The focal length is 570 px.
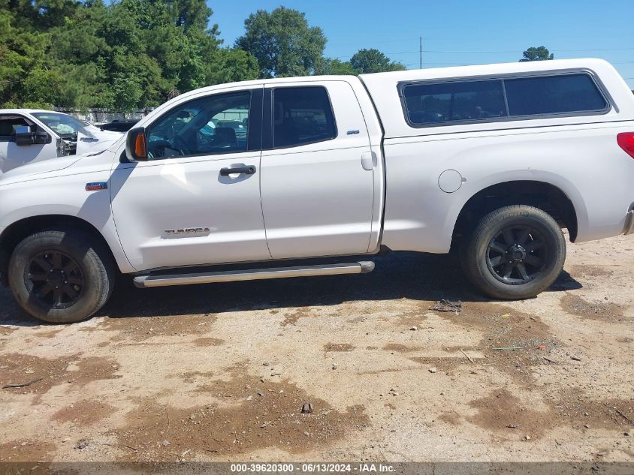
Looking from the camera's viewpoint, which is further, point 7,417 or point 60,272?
point 60,272

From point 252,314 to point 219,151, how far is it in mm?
1507

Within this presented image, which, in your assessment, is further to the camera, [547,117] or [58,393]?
[547,117]

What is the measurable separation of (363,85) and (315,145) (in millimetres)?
760

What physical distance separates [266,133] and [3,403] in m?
2.86

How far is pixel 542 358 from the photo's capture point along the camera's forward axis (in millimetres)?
4142

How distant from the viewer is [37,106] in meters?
21.5

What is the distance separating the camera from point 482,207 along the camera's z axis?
5.28 m

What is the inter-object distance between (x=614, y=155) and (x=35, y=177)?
502 cm

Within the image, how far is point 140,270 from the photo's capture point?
5.07 m

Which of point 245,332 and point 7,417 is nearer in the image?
point 7,417

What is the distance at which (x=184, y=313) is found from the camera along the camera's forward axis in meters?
5.37

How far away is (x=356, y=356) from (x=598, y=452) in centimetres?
175

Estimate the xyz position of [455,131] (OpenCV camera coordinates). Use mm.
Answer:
(1209, -924, 4958)

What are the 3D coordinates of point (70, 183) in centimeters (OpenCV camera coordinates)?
(-212, -46, 489)

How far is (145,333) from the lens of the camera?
494 cm

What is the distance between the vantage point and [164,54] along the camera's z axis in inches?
1565

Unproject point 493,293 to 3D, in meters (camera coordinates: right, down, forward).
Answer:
(1.63, 0.51, 5.23)

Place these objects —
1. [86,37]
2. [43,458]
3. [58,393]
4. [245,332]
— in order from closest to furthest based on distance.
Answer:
[43,458] < [58,393] < [245,332] < [86,37]

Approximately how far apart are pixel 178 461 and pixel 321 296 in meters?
2.73

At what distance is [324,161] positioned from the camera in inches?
192

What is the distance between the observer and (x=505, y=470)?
9.63ft

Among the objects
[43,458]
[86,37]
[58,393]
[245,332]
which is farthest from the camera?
[86,37]
